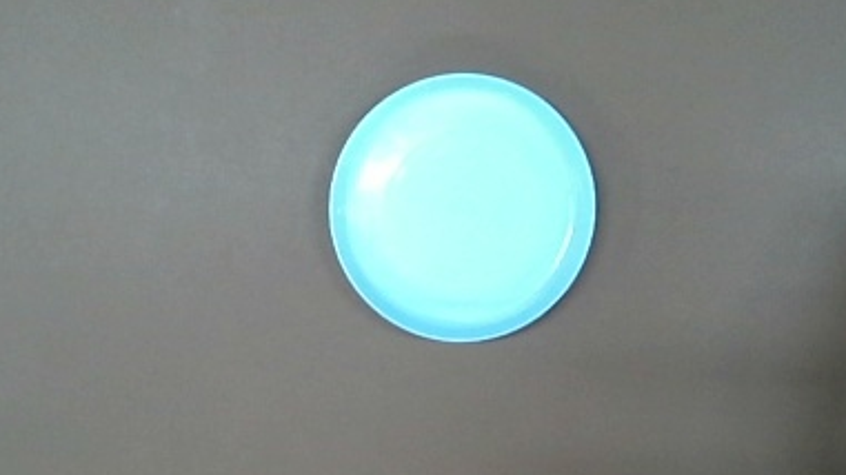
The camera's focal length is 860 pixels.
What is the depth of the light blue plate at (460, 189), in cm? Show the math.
Real size ≈ 18.5 cm
Opposite edges: (461, 74), (461, 340)
Apparent size = 340 - 74 = 266 px
Distance from the camera = focal length × real size / apparent size = 860 × 18.5 / 266 = 59.8 cm
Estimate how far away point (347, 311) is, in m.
0.634
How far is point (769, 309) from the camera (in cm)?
61.2
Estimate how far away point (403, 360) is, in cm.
63.6
